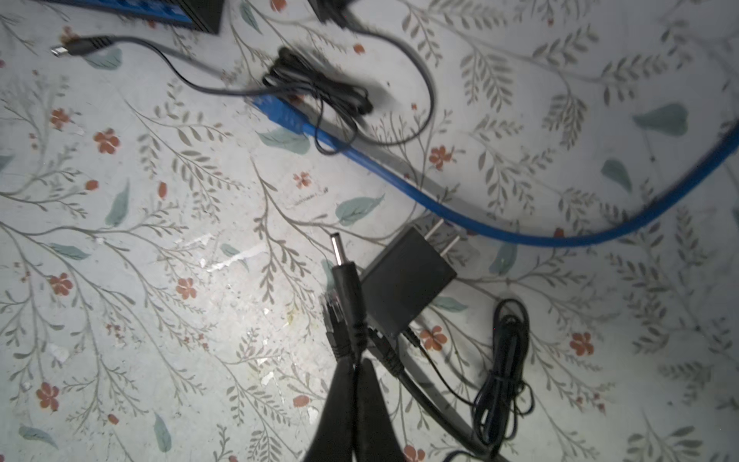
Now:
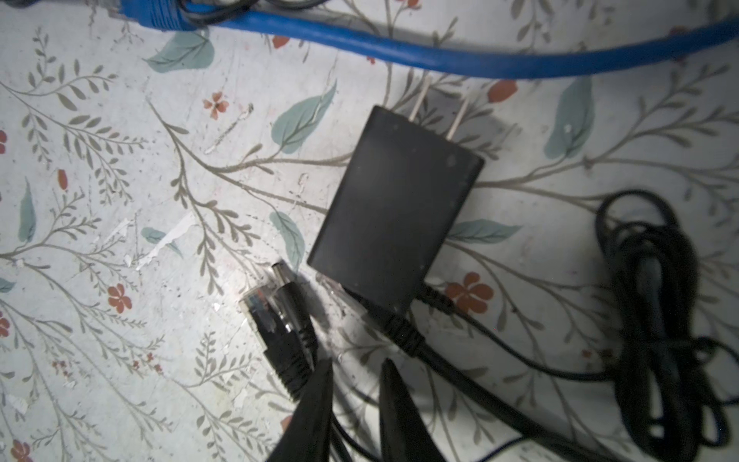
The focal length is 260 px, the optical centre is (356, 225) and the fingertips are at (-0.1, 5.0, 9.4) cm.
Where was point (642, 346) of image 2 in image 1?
[499, 379]
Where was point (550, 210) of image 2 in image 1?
[485, 300]
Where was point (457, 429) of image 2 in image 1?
[409, 418]
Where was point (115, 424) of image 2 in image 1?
[153, 382]
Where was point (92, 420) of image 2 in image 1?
[132, 377]
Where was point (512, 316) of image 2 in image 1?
[454, 356]
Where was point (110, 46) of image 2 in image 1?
[232, 114]
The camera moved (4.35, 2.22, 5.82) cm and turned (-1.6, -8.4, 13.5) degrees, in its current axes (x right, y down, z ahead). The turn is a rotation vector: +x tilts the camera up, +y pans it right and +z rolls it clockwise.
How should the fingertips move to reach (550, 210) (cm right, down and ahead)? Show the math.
Match in image 1: (485, 300)
Lens distortion: small, but non-square pixels can throw off triangulation
Depth by eye ~ 9.0 cm
Right of the camera = (x - centre x) * depth / focal length = (550 - 356) * 9.0 / 260 = 6.7 cm
Down from the camera = (y - centre y) * depth / focal length = (210 - 225) * 9.0 / 260 = -0.5 cm
Offset = (right, down, depth) - fingertips = (6.7, -0.5, 9.0) - (-0.1, 5.0, 9.4) = (6.8, -5.5, -0.4) cm
Would closing now pinch that exact spot? no
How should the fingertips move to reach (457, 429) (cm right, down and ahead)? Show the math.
Match in image 1: (409, 418)
Lens distortion: small, but non-square pixels can throw off triangulation
Depth by eye ~ 10.2 cm
Right of the camera ~ 4.0 cm
Down from the camera ~ 7.5 cm
Offset = (right, down, depth) - fingertips = (4.0, 7.5, 10.2) - (-0.1, 5.0, 9.4) = (4.1, 2.5, 0.8) cm
Would closing now pinch that exact spot? no
